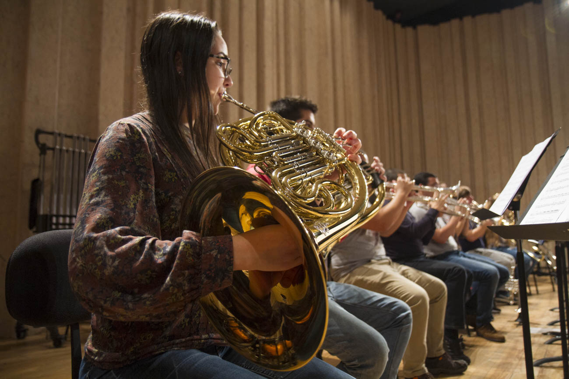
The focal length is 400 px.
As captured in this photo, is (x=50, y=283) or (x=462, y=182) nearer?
(x=50, y=283)

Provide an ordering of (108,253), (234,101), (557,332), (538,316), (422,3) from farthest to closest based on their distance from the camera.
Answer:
(422,3) > (538,316) > (557,332) > (234,101) > (108,253)

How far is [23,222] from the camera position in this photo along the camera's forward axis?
3.15m

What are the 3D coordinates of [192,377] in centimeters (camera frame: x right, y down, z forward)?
(-17, 36, 76)

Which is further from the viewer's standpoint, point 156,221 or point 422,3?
point 422,3

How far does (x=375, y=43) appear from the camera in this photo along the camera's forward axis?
7.23 metres

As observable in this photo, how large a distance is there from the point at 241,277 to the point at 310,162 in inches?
15.4

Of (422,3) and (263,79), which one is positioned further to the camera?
(422,3)

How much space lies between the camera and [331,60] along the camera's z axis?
595 centimetres

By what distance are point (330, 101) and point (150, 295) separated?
17.5 ft

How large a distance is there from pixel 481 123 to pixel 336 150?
292 inches

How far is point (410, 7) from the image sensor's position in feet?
25.2

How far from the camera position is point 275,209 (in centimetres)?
78

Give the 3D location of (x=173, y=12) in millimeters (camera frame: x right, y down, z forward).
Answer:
(-306, -490, 1113)

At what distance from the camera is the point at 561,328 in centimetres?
187

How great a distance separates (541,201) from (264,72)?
3.93 m

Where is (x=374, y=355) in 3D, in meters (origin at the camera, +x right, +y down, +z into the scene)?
(0.31, 0.57, 1.39)

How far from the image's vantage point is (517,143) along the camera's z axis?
727 cm

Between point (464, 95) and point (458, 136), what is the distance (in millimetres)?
796

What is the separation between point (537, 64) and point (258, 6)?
5.40 meters

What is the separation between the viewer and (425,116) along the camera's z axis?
7.91 metres

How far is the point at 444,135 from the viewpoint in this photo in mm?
7871

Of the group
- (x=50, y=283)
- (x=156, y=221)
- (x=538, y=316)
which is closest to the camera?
(x=156, y=221)
